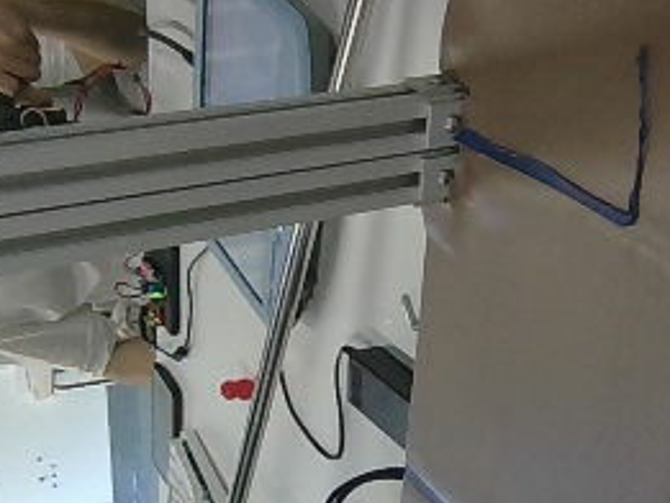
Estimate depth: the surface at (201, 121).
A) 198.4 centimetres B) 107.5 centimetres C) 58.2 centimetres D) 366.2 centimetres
C
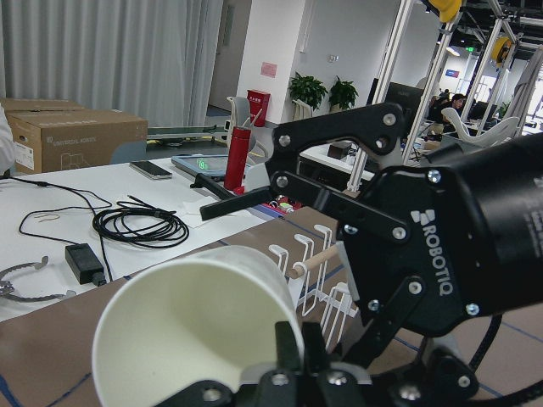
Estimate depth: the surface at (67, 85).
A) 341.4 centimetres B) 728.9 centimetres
A
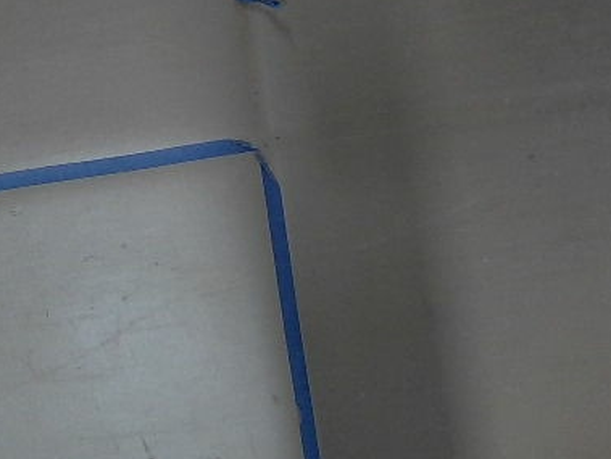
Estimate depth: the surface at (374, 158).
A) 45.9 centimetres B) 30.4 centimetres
A
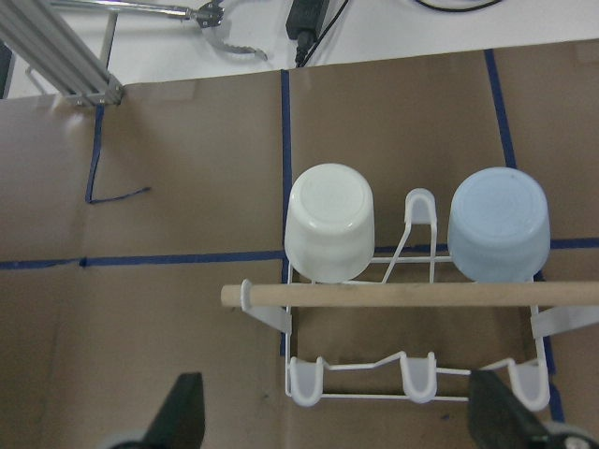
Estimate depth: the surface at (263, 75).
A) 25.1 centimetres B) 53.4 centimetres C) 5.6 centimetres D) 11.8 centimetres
B
